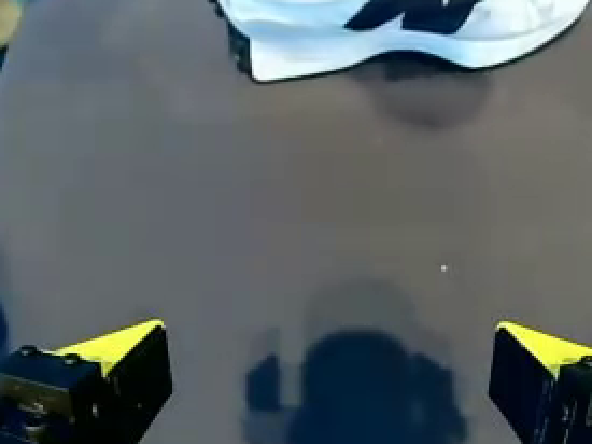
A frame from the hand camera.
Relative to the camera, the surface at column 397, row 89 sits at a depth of 30.4 cm.
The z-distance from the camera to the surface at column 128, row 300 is 30.2 cm.
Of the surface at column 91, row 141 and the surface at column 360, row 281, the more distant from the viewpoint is the surface at column 91, row 141.
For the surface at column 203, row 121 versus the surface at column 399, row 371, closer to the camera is the surface at column 399, row 371.
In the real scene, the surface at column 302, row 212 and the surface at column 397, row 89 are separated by 11.0 cm, point to point.
